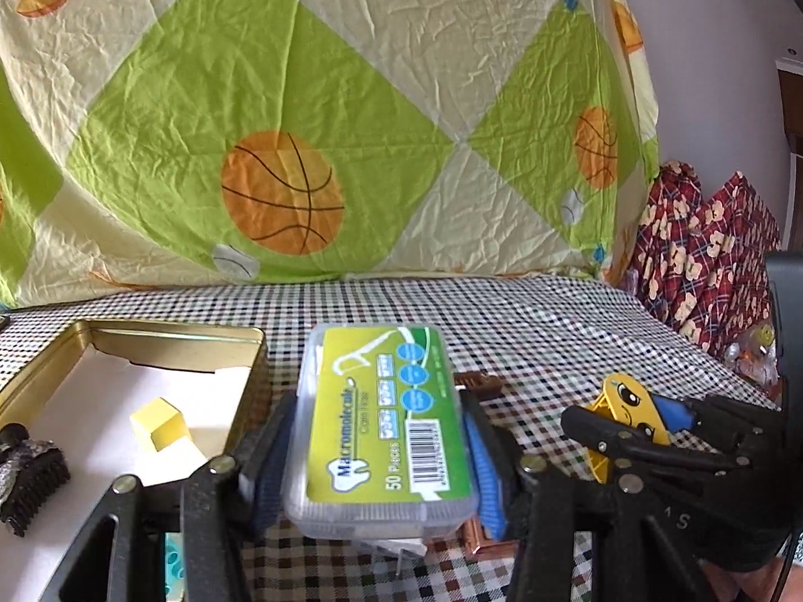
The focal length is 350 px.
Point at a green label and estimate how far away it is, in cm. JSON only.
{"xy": [386, 440], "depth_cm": 9.2}
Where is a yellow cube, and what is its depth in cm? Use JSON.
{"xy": [160, 424], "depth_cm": 16.8}
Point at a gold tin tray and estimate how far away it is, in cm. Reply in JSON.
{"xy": [194, 347], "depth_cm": 25.3}
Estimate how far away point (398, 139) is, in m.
0.406
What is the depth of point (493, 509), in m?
0.071
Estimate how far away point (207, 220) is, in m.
0.381
